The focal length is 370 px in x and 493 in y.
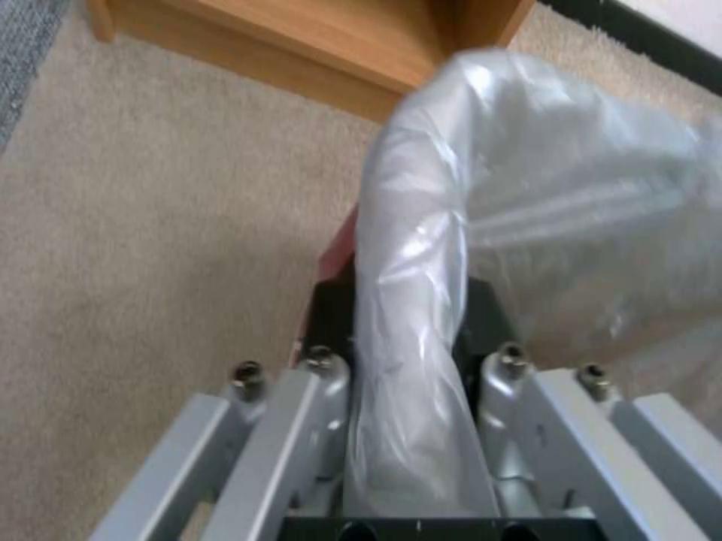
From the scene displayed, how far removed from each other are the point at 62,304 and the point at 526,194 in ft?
1.092

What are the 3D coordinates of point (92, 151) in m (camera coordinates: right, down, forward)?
(-0.245, -0.081, 0.334)

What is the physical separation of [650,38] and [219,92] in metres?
0.857

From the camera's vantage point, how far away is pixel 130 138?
13.75 inches

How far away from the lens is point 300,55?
38.5 centimetres

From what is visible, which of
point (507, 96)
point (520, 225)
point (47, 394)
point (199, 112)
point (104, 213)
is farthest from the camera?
point (199, 112)

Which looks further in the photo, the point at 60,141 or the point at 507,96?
the point at 60,141

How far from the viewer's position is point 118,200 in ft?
1.074

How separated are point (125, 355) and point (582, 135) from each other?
31.5 cm

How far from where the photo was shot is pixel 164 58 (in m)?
0.385

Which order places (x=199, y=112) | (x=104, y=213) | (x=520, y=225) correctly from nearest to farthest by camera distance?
(x=520, y=225) → (x=104, y=213) → (x=199, y=112)

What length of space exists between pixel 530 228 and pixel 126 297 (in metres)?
0.305

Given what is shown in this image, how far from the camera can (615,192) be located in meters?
0.124

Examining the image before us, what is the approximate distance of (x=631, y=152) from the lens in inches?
4.48

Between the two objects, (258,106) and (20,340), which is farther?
(258,106)

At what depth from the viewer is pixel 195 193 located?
35.3 centimetres

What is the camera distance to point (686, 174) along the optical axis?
0.121m

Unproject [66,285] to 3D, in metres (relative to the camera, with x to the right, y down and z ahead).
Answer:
(-0.234, 0.010, 0.291)

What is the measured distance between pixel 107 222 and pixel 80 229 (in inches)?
0.78

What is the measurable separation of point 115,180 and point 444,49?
36.6cm

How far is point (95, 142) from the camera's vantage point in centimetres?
33.8

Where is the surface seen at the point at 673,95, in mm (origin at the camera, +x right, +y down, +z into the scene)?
(659, -273, 763)

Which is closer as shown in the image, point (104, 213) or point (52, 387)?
point (52, 387)
